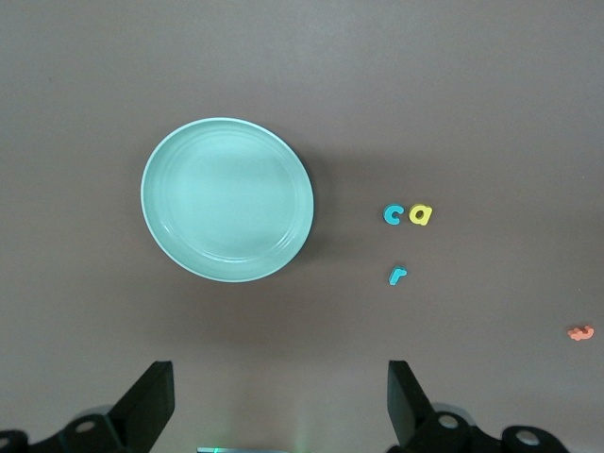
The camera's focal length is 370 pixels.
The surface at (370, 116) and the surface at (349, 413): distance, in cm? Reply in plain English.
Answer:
It's about 44.8 centimetres.
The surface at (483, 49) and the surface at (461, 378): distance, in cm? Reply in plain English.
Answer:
It's about 45.0 centimetres.
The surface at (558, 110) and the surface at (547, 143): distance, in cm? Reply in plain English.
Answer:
It's about 3.7 centimetres.
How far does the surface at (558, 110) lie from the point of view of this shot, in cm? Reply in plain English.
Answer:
40.6 centimetres or so.
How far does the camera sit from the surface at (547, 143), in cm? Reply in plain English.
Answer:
The depth is 42.0 centimetres.
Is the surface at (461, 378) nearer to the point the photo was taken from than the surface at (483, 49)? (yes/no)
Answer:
no
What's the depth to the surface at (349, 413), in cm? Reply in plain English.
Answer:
The depth is 57.4 centimetres.
